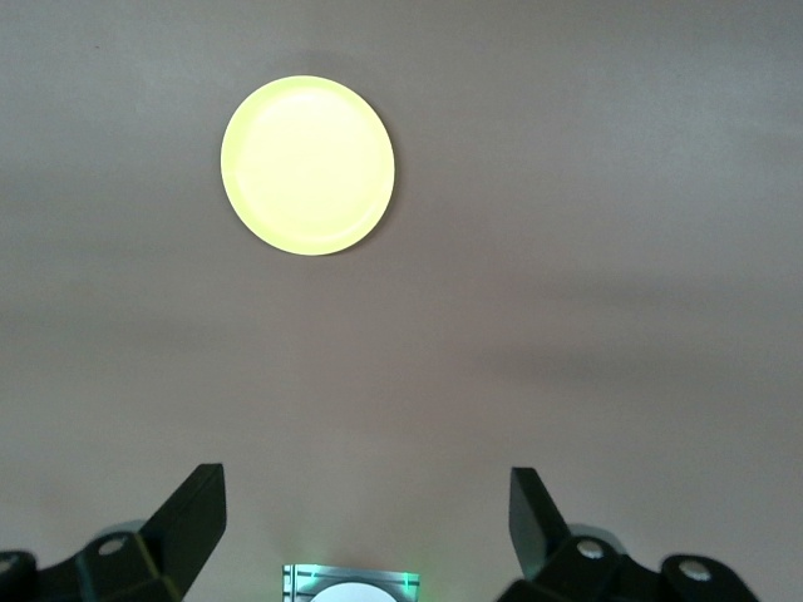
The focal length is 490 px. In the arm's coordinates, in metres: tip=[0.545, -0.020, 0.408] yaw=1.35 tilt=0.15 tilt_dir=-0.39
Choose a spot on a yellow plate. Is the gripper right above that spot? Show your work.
Yellow plate: pixel (308, 169)
Going straight down, the gripper lands at: (400, 263)
Offset right in the image ≈ -0.100 m
Offset up in the image ≈ 0.106 m
Image right, in the arm's axes = (cos(yaw), sin(yaw)) = (cos(1.35), sin(1.35)) = (0.219, 0.976)
Image up, in the arm's axes = (-sin(yaw), cos(yaw)) = (-0.976, 0.219)
Move = offset right × image right + offset up × image up = -0.100 × (0.219, 0.976) + 0.106 × (-0.976, 0.219) = (-0.125, -0.074) m
Goal = tip + move = (0.545, -0.020) + (-0.125, -0.074) = (0.420, -0.094) m
Distance to move = √((-0.125)² + (-0.074)²) = 0.145 m
Lined up (within 0.02 m)? 0.145 ≥ 0.02, so no
